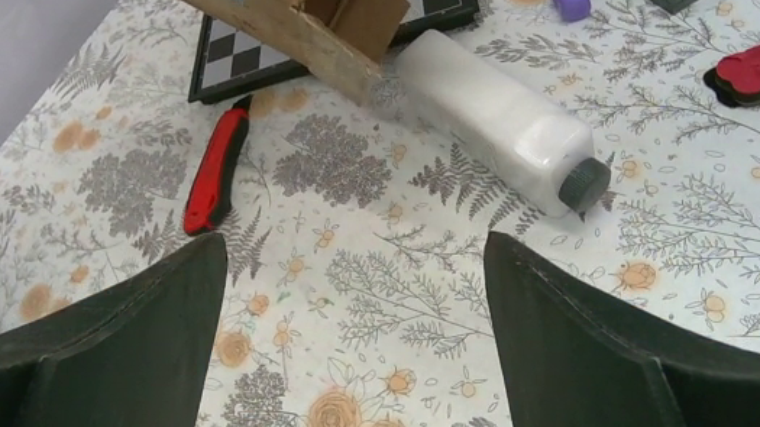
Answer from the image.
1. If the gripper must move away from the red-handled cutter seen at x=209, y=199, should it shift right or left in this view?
right
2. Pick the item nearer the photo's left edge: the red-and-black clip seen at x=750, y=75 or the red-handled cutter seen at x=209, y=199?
the red-handled cutter
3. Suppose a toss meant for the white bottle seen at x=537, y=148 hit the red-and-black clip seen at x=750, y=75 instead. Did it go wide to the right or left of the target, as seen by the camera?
right
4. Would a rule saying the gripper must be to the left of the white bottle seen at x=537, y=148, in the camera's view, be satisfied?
yes
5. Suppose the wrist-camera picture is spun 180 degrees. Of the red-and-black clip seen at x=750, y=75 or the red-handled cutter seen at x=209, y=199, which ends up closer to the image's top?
the red-handled cutter
